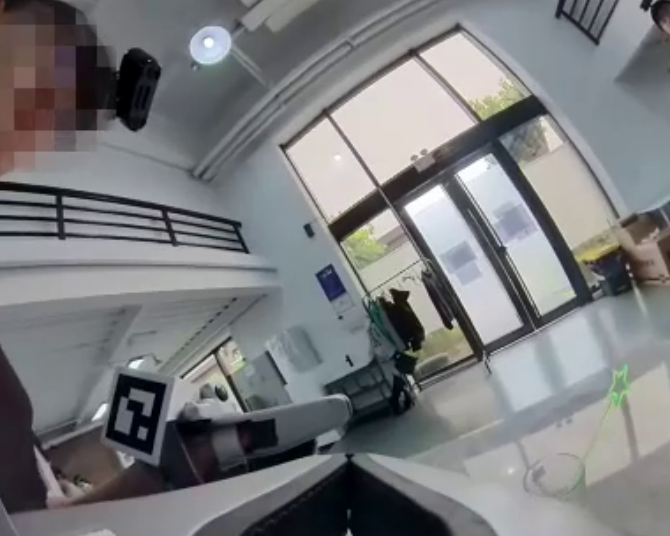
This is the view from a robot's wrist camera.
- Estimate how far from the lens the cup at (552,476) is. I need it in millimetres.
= 212
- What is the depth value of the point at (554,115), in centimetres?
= 275.8
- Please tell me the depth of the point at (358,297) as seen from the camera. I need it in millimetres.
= 3472
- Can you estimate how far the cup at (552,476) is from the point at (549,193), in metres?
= 3.826
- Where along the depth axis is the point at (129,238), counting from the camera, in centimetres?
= 250.1
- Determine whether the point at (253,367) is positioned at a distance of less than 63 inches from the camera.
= no
